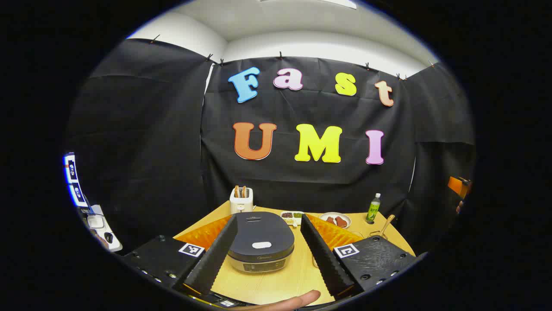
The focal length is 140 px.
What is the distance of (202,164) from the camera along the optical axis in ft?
3.224

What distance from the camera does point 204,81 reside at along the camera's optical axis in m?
0.870

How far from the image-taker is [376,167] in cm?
86.7

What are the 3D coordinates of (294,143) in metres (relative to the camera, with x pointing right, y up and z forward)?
(0.135, 0.121, 0.967)

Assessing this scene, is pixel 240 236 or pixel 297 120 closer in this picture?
pixel 240 236

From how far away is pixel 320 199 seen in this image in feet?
3.173

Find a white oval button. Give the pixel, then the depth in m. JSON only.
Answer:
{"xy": [261, 245], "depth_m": 0.288}

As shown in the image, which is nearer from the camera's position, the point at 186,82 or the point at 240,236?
the point at 240,236

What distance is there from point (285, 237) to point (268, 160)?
0.695 metres

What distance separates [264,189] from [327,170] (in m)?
0.491

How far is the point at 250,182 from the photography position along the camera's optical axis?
0.979 metres

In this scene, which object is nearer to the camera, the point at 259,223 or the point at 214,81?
the point at 259,223

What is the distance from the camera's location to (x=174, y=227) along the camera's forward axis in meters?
0.712

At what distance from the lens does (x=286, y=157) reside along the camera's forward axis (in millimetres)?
975

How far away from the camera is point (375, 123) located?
0.844m

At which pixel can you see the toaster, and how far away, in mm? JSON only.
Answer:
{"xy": [241, 200], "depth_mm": 649}

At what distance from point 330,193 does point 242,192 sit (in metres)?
0.655

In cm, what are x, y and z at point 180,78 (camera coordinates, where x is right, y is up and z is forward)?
(-70.7, 66.7, 65.4)

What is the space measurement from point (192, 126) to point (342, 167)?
117.6 centimetres
